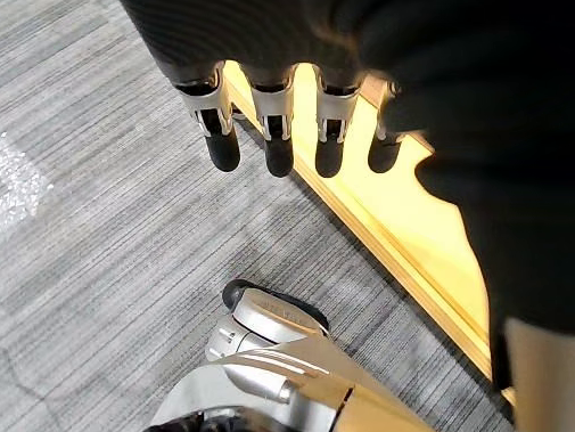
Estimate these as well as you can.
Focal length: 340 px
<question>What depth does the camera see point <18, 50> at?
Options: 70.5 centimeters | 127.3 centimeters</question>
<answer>70.5 centimeters</answer>
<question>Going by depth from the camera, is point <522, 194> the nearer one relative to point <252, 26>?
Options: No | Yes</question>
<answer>Yes</answer>
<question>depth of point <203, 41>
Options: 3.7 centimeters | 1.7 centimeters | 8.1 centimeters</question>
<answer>8.1 centimeters</answer>
